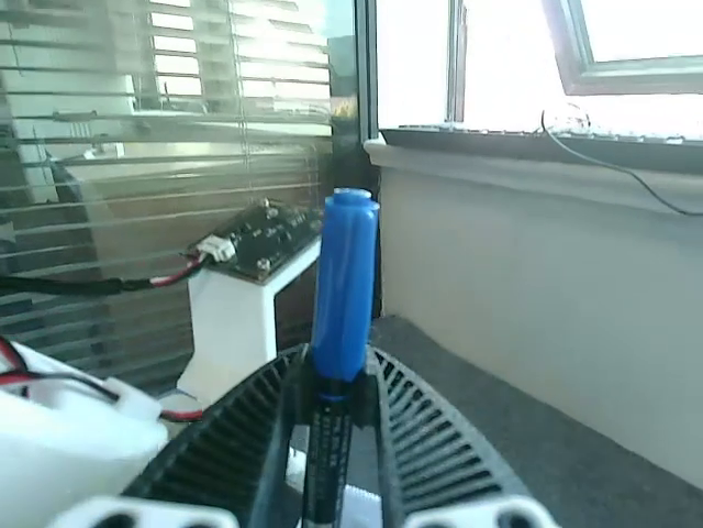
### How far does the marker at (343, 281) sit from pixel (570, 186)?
~390 mm

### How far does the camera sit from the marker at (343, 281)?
~107 mm

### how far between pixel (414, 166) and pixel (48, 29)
~406 mm

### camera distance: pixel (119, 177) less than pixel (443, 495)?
no

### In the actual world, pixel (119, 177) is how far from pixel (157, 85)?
~111 mm

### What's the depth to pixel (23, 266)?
~512 mm

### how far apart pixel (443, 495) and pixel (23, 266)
~566 mm

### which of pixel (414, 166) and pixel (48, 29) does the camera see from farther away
pixel (414, 166)

